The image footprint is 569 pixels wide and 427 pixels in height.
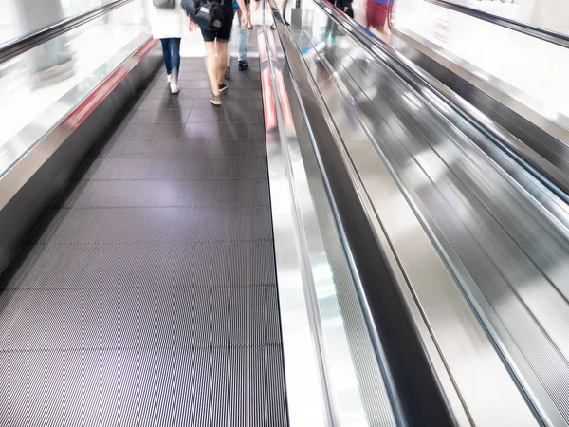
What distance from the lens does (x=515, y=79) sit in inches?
196

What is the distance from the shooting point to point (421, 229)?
2.32 metres

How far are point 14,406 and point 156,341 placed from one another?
58 centimetres

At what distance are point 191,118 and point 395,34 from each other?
5.67m

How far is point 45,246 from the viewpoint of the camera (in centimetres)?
228

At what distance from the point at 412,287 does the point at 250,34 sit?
26.9 ft

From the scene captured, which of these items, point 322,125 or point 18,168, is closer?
point 18,168

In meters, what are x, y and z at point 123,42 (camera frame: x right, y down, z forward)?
(-2.35, -2.51, 5.41)

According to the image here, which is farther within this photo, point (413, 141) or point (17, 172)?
point (413, 141)

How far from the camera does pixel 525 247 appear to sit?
207 centimetres

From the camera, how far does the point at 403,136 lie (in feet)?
11.3

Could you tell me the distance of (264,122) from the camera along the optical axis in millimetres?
4062

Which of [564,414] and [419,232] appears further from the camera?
[419,232]

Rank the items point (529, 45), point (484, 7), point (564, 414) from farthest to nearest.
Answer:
point (484, 7) → point (529, 45) → point (564, 414)

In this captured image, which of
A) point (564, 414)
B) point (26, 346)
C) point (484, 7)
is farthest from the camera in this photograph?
point (484, 7)

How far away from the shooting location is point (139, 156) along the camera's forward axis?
3346 mm

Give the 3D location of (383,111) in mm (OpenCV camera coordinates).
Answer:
(1067, -1097, 3980)

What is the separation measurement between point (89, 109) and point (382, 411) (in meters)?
3.42

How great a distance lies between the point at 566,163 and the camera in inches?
125

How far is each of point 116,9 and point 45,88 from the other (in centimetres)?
263

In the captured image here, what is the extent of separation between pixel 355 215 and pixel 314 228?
25 cm

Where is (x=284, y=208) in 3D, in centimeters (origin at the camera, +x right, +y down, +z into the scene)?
(0, -4, 263)

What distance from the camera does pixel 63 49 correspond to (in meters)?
4.06
